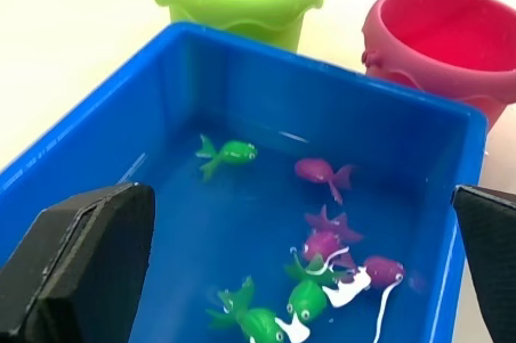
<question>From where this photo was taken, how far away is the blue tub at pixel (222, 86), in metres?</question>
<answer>About 0.285 m.</answer>
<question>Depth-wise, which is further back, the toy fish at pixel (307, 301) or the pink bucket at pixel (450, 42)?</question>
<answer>The pink bucket.</answer>
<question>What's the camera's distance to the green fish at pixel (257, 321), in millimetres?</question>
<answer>About 208 mm.</answer>
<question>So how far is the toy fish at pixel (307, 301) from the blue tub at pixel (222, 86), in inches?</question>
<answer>About 5.9 in.</answer>
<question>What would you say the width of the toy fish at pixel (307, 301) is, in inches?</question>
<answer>About 0.7 in.</answer>
